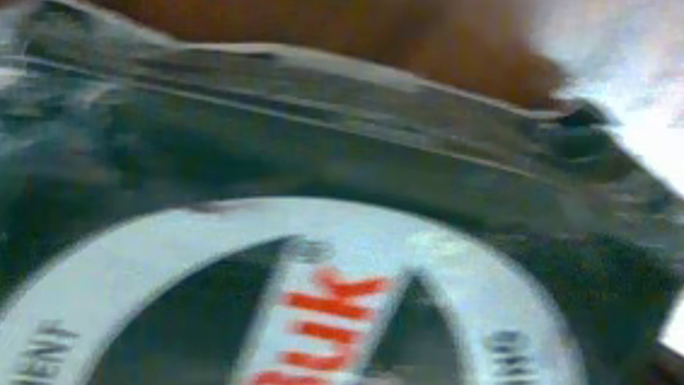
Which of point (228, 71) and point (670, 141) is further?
point (670, 141)

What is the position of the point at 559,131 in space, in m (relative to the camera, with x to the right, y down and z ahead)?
(0.021, -0.006, 0.084)

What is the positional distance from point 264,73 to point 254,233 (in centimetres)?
1.6

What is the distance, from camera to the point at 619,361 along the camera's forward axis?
0.256 feet

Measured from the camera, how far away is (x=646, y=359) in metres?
0.08

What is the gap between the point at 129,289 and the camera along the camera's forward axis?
0.06m

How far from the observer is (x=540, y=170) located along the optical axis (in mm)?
70

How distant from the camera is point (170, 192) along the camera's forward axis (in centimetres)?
6.0

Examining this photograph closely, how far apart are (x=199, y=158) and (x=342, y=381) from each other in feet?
0.09

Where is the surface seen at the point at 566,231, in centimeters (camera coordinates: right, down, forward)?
(1.8, 0.3, 7.0)

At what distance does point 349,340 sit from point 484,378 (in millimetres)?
14

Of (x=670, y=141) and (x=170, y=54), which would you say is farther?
(x=670, y=141)

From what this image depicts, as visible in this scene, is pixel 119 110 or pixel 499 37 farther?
pixel 499 37

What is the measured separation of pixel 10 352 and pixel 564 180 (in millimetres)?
50

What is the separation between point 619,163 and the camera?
7.9 centimetres

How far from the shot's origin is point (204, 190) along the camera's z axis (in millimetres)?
61

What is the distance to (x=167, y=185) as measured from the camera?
60 mm

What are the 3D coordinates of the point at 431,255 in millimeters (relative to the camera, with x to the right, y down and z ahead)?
(7, 5, 68)

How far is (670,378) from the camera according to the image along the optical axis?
8.5 centimetres

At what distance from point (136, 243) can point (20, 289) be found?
11mm
